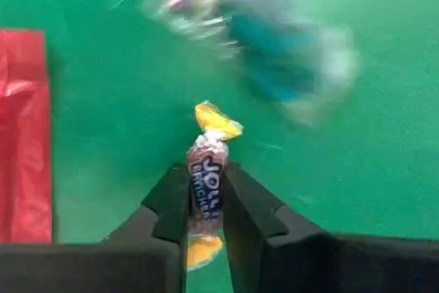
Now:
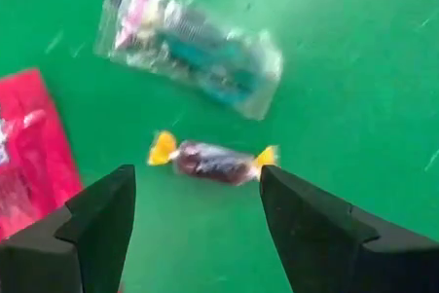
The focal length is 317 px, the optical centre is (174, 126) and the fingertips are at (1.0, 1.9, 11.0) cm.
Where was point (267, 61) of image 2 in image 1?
[341, 63]
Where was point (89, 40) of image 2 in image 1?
out of view
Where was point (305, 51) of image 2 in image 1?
[379, 62]
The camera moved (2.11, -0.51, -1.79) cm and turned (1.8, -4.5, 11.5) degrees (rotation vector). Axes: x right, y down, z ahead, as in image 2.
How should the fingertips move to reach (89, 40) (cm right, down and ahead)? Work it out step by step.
Match in image 1: out of view, so can't triangulate
Depth ≈ 13.3 cm
Right of the camera = (x − centre x) × depth / focal length = (89 − 174) × 13.3 / 317 = -3.6 cm
Down from the camera = (y − centre y) × depth / focal length = (40 − 126) × 13.3 / 317 = -3.6 cm
Offset = (right, down, depth) − fingertips = (-3.6, -3.6, 13.3) − (1.0, 1.9, 11.0) = (-4.6, -5.5, 2.3) cm
Between the fingers? no
